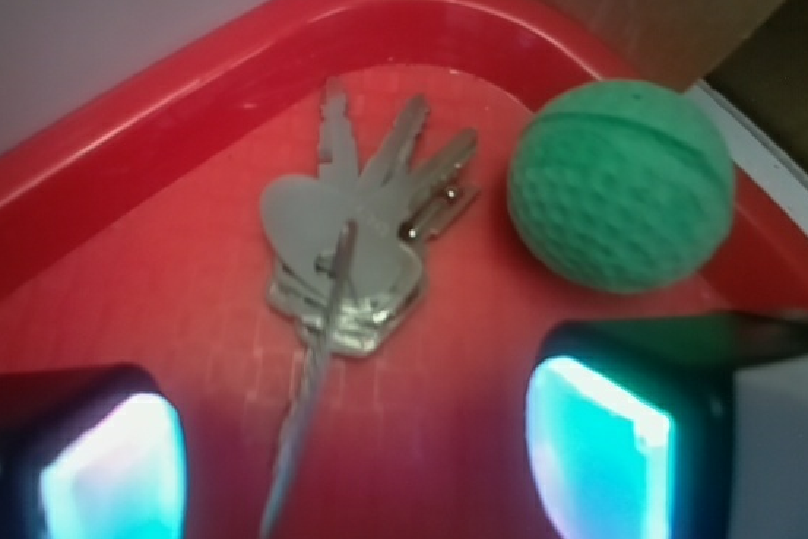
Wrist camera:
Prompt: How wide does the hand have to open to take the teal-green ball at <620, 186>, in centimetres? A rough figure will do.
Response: 4 cm.

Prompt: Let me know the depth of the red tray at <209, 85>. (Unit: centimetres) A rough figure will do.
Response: 10 cm.

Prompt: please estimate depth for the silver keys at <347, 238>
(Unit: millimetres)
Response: 101 mm.

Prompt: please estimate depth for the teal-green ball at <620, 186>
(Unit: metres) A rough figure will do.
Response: 0.08 m.

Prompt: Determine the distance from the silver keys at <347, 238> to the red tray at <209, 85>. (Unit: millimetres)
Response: 44 mm.

